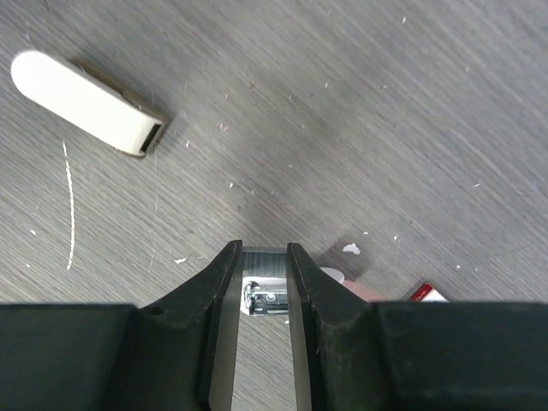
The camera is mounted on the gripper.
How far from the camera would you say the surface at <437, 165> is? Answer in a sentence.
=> The depth of the surface at <437, 165> is 19.6 centimeters.
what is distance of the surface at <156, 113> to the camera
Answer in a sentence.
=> The surface at <156, 113> appears at a camera distance of 17.4 centimeters.
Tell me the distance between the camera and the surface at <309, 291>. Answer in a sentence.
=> In this image, the depth of the surface at <309, 291> is roughly 8.9 centimeters.
